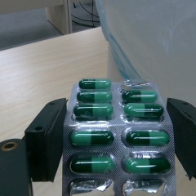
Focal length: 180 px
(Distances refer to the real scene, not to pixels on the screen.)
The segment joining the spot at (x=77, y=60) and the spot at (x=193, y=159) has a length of 13.3 inches.
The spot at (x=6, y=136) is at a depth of 9.7 inches.
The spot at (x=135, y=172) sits 3.0 inches from the camera.
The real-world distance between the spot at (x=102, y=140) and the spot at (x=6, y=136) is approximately 8.4 inches.
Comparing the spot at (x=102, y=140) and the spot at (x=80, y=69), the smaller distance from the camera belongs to the spot at (x=102, y=140).
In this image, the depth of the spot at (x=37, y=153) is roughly 2.7 inches.
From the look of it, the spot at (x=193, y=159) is 2.9 inches from the camera.
